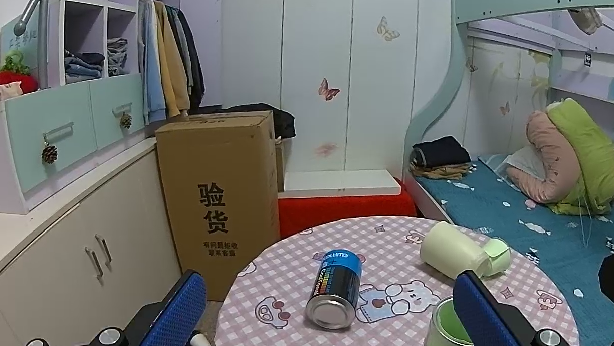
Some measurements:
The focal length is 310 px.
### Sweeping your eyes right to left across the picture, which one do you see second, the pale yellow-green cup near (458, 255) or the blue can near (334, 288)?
The blue can

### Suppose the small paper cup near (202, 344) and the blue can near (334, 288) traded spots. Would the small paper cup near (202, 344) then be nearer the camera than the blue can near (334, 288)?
Yes

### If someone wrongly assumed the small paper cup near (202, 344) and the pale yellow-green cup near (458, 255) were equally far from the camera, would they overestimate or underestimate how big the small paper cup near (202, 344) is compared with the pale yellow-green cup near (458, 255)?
Underestimate

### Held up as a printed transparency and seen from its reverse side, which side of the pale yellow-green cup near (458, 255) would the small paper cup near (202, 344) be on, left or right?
Right

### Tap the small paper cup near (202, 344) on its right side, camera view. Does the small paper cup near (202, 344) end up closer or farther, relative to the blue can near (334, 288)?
Farther

